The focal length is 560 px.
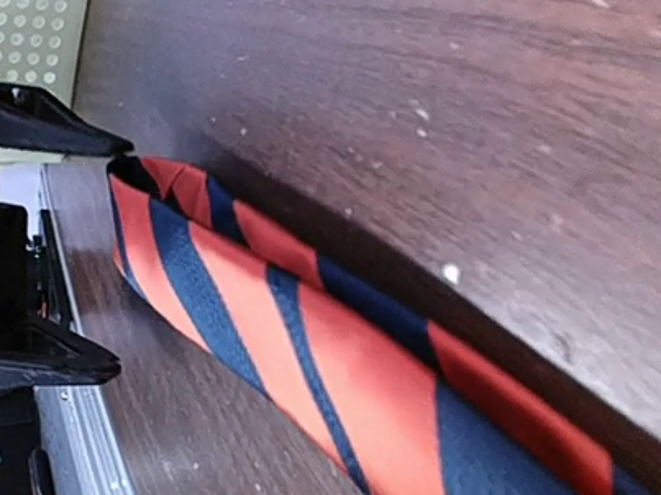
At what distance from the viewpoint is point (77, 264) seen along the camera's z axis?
0.372 m

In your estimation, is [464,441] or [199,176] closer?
[464,441]

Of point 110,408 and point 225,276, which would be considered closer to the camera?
point 225,276

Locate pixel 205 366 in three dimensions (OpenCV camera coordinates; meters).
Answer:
(-0.039, 0.037, 0.167)

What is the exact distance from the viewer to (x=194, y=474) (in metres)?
0.179

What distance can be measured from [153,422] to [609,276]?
0.202 metres

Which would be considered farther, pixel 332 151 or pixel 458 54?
pixel 332 151

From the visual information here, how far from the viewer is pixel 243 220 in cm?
12.8

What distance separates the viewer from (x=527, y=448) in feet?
0.220

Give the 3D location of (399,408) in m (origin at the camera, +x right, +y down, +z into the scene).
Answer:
(0.010, 0.022, 0.075)

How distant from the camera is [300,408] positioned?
0.318 feet

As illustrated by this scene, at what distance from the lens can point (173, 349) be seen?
0.638ft

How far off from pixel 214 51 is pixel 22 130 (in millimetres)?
68

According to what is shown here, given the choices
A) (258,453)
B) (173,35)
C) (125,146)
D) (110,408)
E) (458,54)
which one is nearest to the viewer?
(458,54)

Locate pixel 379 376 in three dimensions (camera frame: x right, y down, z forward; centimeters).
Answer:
(0.7, 1.9, 7.9)

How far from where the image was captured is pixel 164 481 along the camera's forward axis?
0.208m

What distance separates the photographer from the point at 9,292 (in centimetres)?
21.8

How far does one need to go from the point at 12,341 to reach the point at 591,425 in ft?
0.698

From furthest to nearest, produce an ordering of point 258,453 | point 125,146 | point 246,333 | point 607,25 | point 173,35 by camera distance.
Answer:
1. point 173,35
2. point 125,146
3. point 258,453
4. point 246,333
5. point 607,25

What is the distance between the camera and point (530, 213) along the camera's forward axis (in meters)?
0.074

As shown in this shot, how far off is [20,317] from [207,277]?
0.157 m

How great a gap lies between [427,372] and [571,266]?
2.5 centimetres

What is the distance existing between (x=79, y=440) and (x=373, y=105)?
37.0 centimetres
